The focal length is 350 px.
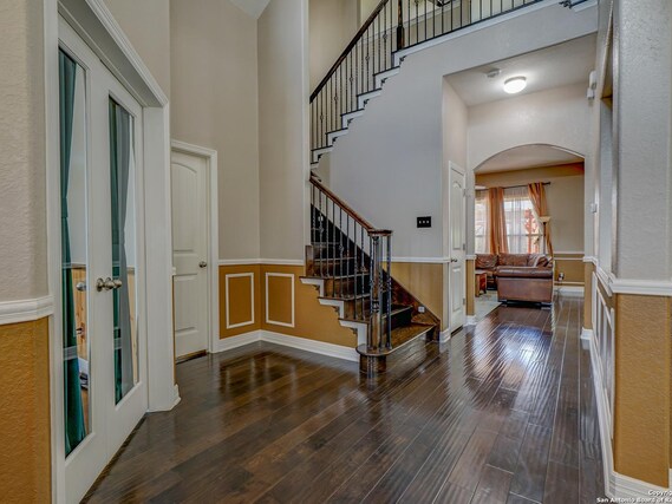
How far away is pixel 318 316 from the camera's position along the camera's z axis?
3.70 metres

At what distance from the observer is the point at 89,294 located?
1.63 meters

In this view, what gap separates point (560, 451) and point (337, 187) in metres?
3.76

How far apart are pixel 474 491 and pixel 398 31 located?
485cm

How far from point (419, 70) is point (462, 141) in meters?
1.19

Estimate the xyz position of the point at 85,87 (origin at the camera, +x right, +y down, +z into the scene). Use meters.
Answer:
(-1.21, -0.79, 1.63)

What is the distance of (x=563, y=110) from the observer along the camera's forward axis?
458 cm

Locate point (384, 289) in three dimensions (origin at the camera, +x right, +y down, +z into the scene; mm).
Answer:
(554, 443, 4110)

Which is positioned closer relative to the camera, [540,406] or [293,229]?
[540,406]

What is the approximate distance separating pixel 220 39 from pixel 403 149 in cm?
242

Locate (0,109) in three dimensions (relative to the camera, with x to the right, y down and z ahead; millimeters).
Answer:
(-987, -420, 979)

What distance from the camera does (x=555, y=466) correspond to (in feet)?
6.05

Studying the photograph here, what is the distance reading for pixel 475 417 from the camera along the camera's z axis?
2363mm

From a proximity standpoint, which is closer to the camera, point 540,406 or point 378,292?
point 540,406

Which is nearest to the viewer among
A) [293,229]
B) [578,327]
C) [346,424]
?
[346,424]

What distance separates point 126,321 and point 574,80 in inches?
213

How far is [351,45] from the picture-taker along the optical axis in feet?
14.9

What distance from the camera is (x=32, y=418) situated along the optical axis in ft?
3.43

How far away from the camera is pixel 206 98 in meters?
3.59

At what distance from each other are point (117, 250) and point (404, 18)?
6088mm

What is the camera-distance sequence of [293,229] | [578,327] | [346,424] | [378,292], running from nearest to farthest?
[346,424] → [378,292] → [293,229] → [578,327]

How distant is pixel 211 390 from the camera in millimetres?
2711

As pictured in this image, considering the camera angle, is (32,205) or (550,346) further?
(550,346)
